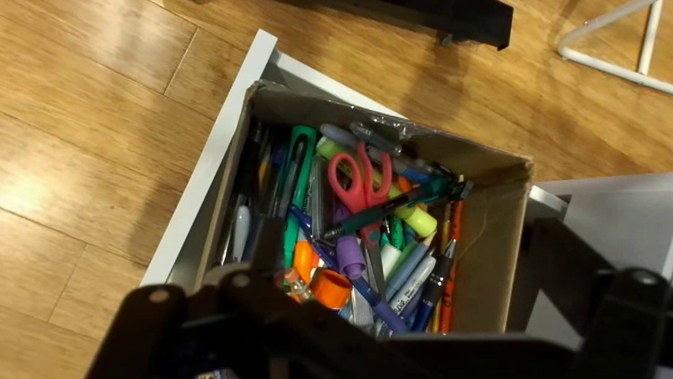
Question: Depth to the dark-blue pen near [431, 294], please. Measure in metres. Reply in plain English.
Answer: In camera coordinates, the dark-blue pen near [431, 294] has a depth of 0.354 metres.

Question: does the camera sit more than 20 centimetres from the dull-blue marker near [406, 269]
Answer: yep

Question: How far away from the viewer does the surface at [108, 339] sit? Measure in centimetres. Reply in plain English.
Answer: The surface at [108, 339] is at a depth of 9.3 centimetres.

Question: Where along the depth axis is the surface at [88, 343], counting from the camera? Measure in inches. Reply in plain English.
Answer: The surface at [88, 343] appears at a camera distance of 29.0 inches.

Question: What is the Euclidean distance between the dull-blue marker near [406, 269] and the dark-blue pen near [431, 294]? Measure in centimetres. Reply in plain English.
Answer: A straight line from the dull-blue marker near [406, 269] to the dark-blue pen near [431, 294] would be 2.6 centimetres long.

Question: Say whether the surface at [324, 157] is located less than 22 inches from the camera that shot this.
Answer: yep

